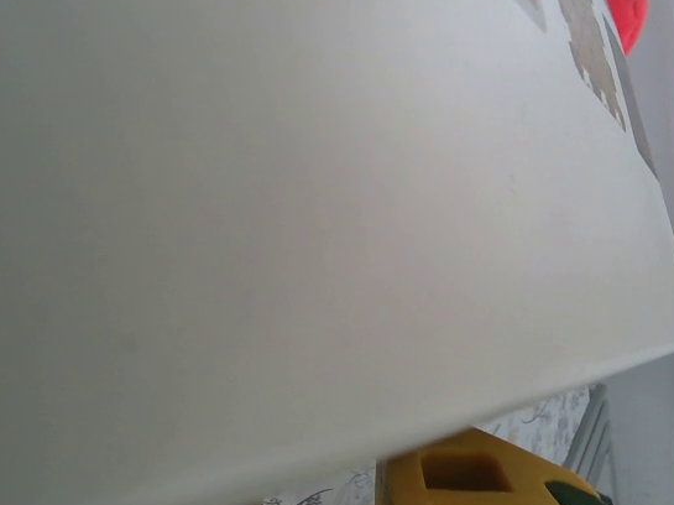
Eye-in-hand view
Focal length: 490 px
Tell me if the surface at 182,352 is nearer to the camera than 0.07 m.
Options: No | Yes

Yes

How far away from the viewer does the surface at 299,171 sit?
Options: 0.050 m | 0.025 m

0.050 m

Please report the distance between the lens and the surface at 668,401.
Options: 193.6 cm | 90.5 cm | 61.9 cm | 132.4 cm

61.9 cm

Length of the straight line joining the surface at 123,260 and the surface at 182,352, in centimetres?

0.9 cm

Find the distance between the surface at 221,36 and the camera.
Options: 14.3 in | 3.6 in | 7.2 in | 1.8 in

1.8 in

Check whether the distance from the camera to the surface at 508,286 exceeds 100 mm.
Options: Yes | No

No

